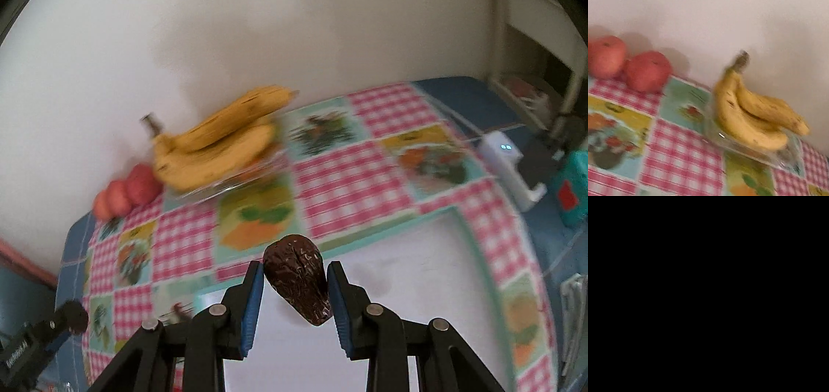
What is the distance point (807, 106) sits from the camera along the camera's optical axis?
1.579 ft

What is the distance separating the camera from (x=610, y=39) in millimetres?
327

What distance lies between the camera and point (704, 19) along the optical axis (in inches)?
14.99

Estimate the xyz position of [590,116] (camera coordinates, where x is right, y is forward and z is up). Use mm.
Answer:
(-171, 272, -21)

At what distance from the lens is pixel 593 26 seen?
377 mm

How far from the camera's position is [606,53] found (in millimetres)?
315

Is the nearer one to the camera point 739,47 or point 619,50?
point 619,50

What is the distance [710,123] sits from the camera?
32.7 centimetres

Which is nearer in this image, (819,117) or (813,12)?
(813,12)

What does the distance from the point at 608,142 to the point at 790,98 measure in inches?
15.71

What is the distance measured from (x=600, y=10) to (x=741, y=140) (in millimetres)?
359

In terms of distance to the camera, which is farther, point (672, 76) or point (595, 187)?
point (672, 76)

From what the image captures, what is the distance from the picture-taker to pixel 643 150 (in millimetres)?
278

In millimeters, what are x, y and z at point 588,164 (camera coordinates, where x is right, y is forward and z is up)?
(-151, 223, -80)

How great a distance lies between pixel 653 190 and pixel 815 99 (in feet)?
1.383

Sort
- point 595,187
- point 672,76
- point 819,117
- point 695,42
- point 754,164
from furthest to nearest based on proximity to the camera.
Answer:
point 819,117 → point 672,76 → point 695,42 → point 754,164 → point 595,187

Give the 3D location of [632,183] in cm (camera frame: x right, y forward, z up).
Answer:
(-9.5, 23.6, -10.8)

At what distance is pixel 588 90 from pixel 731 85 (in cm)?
23.2

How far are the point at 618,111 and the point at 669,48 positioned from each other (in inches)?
6.95

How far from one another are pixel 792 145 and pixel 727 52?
0.278 m

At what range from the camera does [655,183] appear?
25.1cm

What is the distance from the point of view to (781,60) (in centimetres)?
42.1

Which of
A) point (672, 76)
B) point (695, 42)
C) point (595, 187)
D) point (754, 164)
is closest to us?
point (595, 187)
